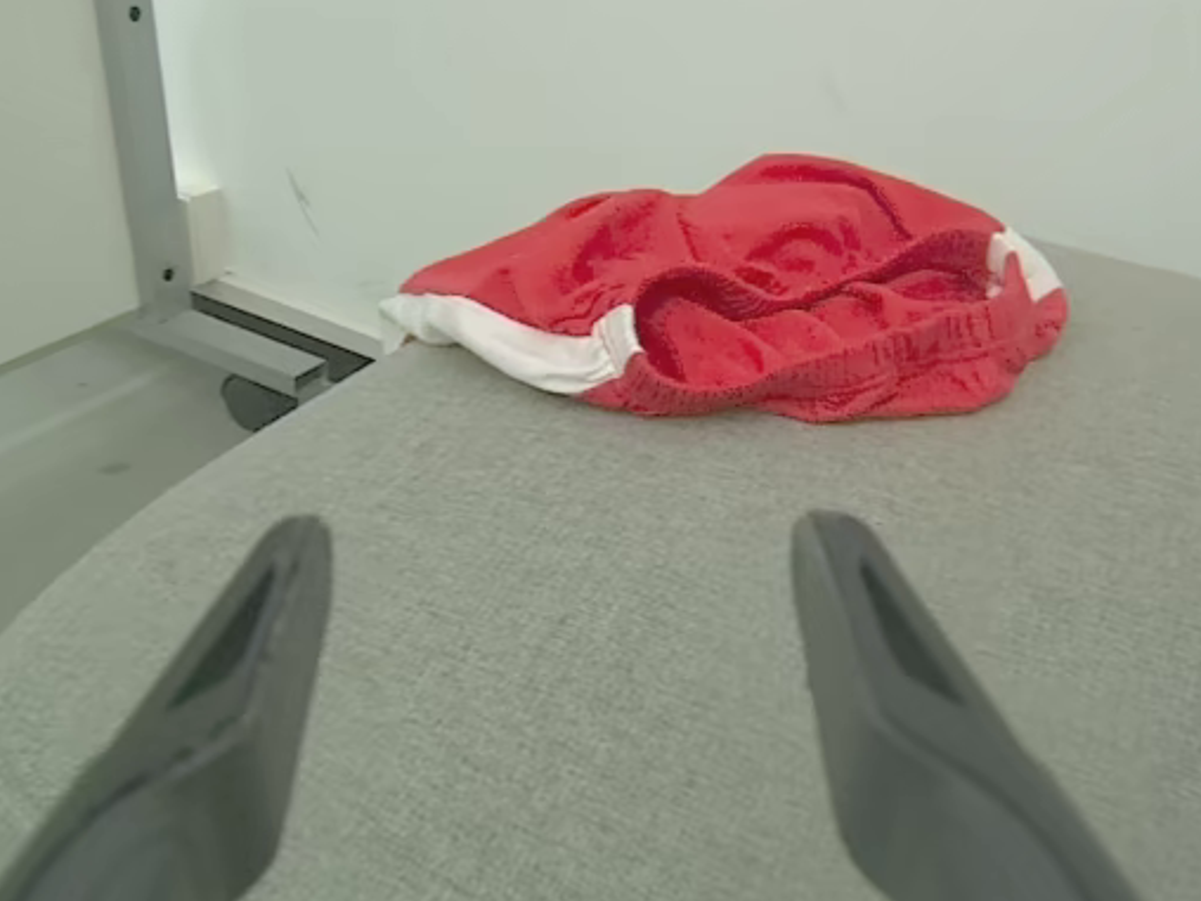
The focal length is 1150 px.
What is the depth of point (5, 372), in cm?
92.4
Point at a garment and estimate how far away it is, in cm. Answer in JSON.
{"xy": [745, 294], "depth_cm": 39.7}
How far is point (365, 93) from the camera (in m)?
0.91
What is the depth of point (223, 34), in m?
0.96
